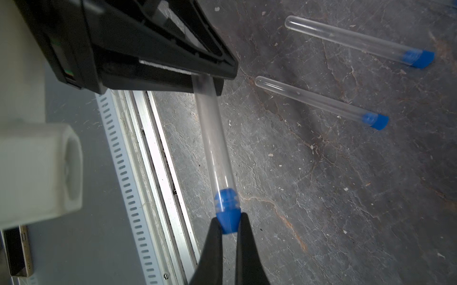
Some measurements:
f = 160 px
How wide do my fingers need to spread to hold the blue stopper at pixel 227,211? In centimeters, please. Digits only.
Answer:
1.3
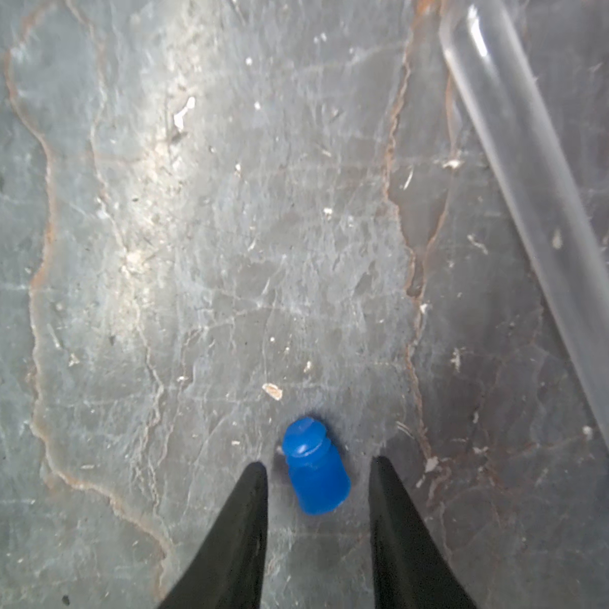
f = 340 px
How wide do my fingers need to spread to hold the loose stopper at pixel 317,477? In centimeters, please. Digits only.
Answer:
1.6
